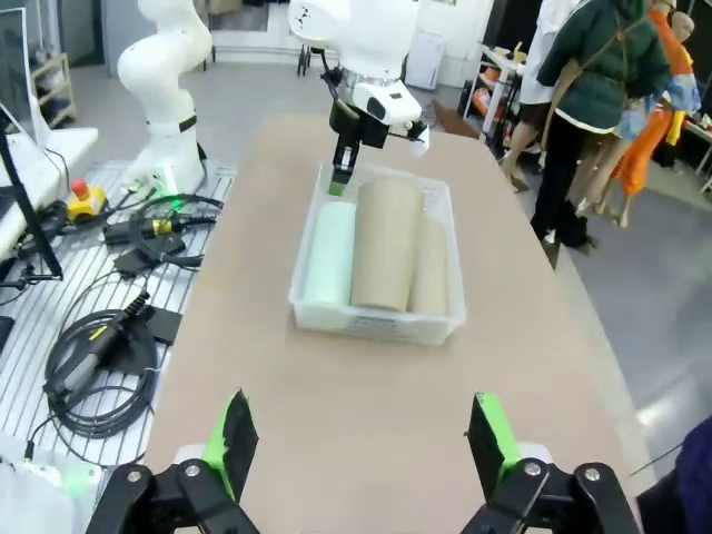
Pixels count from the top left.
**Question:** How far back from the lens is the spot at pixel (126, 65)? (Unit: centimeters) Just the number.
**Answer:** 57.9

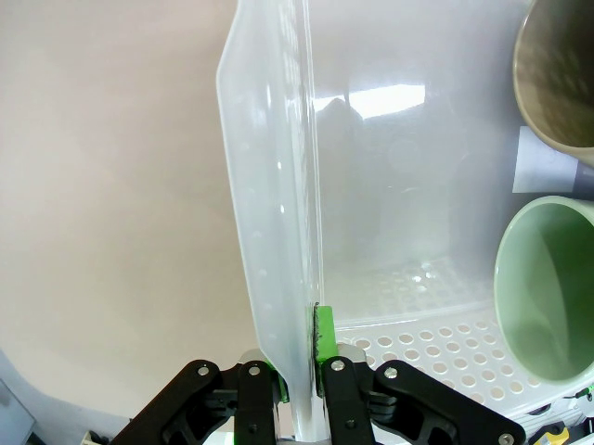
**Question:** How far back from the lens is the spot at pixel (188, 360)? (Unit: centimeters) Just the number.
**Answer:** 24.5

